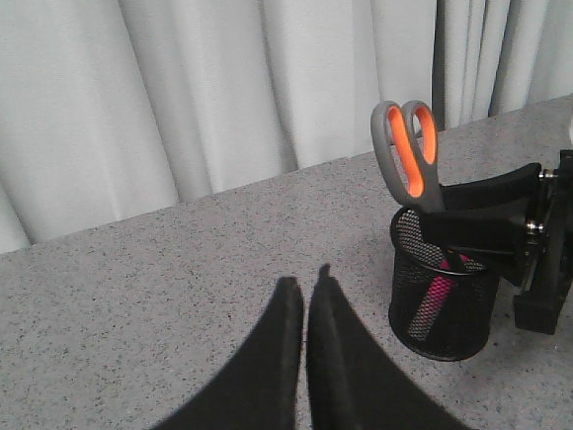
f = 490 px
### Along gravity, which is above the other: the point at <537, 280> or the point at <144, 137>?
the point at <537, 280>

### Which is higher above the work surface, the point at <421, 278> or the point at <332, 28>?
the point at <332, 28>

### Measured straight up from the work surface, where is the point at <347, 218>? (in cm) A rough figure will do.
roughly 0 cm

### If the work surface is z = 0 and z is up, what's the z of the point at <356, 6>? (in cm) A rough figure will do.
roughly 19 cm

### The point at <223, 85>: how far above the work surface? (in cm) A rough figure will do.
roughly 13 cm

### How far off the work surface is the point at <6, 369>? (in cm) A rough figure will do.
roughly 0 cm

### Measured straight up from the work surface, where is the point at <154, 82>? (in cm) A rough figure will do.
roughly 14 cm

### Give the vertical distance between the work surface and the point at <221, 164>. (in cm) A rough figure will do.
roughly 4 cm

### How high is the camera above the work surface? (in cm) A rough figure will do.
roughly 33 cm

